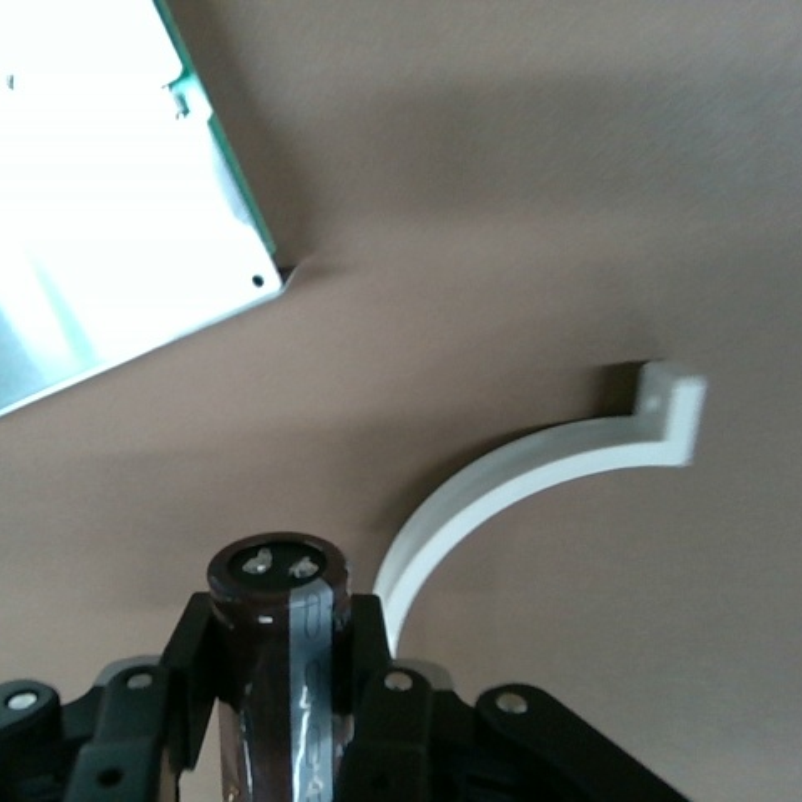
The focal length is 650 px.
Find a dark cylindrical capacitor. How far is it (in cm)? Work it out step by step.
Pixel: (279, 585)
Edges: (222, 668), (332, 667)
Size in the image = sqrt((332 - 222)^2 + (668 - 667)^2) = 110 px
Actual size: about 2.3 cm
Distance = focal length * actual size / size in the image = 650 * 2.3 / 110 = 13.6 cm
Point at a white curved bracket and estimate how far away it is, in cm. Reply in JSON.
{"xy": [650, 438], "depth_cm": 18.5}
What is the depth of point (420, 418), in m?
0.209
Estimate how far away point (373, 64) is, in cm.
17.3
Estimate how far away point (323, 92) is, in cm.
17.6
